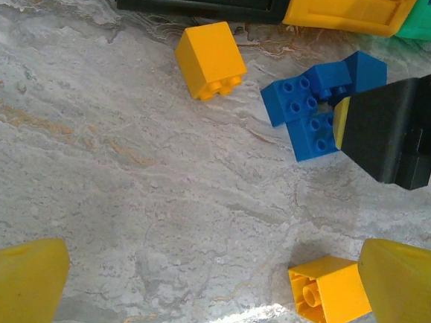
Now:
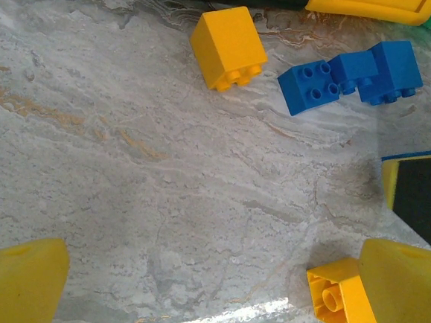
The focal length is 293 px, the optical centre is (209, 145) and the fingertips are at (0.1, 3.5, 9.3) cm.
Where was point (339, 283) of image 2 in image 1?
[316, 280]
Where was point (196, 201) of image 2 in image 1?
[181, 204]
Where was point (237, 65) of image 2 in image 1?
[218, 76]
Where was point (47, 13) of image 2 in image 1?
[38, 29]
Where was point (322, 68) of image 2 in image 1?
[301, 83]
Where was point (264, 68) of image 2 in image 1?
[245, 78]
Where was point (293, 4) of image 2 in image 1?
[271, 18]
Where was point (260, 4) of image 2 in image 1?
[240, 19]
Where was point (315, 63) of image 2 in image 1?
[295, 79]
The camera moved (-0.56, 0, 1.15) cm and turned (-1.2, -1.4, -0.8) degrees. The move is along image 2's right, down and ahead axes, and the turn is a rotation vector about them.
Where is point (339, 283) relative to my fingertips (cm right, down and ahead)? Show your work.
In image 1: (316, 280)
Lens distortion: small
Without the rotation = (316, 280) rotated by (1.2, 1.4, 0.8) degrees = (321, 275)
Disparity in x = 321 - 339 = -18 px
Pixels from centre = 321 - 209 = 112 px
Depth = (focal length × move right - pixels from centre × move ahead) / disparity = (293 × (-0.56) - 112 × 1.15) / (-18) = (-164.08 - 128.8) / (-18) = -292.88 / (-18) = 16.3 cm
Right of the camera = (x - centre x) × depth / focal length = (339 - 209) × 16.3 / 293 = 7.2 cm
Down from the camera = (y - centre y) × depth / focal length = (283 - 145) × 16.3 / 293 = 7.7 cm
Offset = (right, down, depth) - fingertips = (7.2, 7.7, 16.3) - (0.1, 3.5, 9.3) = (7.1, 4.2, 7.0) cm
Is that point where the fingertips would close? no
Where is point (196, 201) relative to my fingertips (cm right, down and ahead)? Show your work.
In image 1: (181, 204)
Lens distortion: small
Without the rotation = (181, 204) rotated by (1.2, 1.4, 0.8) degrees = (188, 197)
Disparity in x = 188 - 196 = -8 px, too small to triangulate
Depth ≈ 18.4 cm
Right of the camera = (x - centre x) × depth / focal length = (196 - 209) × 18.4 / 293 = -0.8 cm
Down from the camera = (y - centre y) × depth / focal length = (201 - 145) × 18.4 / 293 = 3.5 cm
Offset = (right, down, depth) - fingertips = (-0.8, 3.5, 18.4) - (0.1, 3.5, 9.3) = (-0.9, 0.0, 9.1) cm
Is that point where the fingertips would close? no
